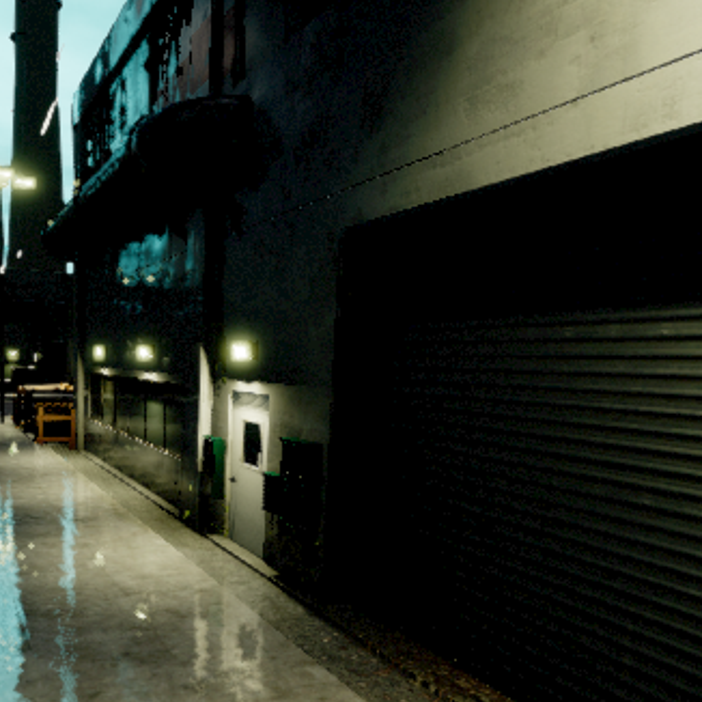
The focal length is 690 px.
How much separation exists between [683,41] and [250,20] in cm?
788

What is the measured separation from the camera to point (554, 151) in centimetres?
593

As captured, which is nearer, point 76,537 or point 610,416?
point 610,416

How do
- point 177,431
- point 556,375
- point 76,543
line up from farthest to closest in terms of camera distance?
1. point 177,431
2. point 76,543
3. point 556,375

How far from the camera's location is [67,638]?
6345mm

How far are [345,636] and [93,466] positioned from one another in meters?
12.9

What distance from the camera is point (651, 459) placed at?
5.30 m

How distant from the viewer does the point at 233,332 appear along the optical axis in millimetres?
11104

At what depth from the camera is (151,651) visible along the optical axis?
623 centimetres

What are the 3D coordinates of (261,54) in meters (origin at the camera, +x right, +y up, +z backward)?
(-1.44, 4.32, -10.96)

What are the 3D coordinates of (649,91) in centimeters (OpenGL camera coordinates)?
(195, 169, -530)

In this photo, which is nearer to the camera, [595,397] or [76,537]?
[595,397]

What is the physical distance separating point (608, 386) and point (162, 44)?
12.5 meters

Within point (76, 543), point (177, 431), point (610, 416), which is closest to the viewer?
point (610, 416)

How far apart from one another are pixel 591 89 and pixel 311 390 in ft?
15.1

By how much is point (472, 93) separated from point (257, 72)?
5.03 meters

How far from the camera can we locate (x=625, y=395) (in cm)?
553

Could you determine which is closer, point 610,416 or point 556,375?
point 610,416

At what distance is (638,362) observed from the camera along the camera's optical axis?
5476mm

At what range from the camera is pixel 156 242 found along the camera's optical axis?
14838 mm

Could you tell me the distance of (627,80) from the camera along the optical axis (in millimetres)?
5463

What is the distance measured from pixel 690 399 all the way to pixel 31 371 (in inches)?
1979

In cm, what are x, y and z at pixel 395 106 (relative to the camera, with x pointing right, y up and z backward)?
(38, 247, -777)
